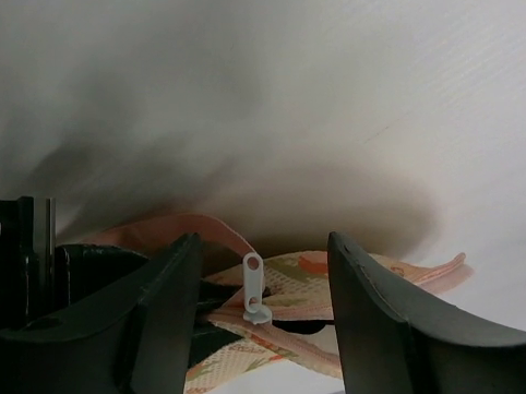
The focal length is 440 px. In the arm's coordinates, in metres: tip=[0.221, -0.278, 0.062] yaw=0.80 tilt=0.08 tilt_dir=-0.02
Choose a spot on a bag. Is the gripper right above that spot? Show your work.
Bag: pixel (297, 293)
Where the gripper would land: (254, 126)
Error right in the image ≈ 0.015 m
Error up in the image ≈ -0.044 m
Image right, in the arm's axes = (cos(yaw), sin(yaw)) = (cos(0.80), sin(0.80)) = (0.697, 0.717)
Image up, in the arm's axes = (-sin(yaw), cos(yaw)) = (-0.717, 0.697)
Move = error right × image right + error up × image up = 0.015 × (0.697, 0.717) + (-0.044) × (-0.717, 0.697) = (0.042, -0.020) m
Target = tip + move = (0.221, -0.278) + (0.042, -0.020) = (0.263, -0.298) m
Distance to move = √(0.042² + (-0.020)²) = 0.047 m
Lined up (within 0.02 m)? 0.047 ≥ 0.02, so no
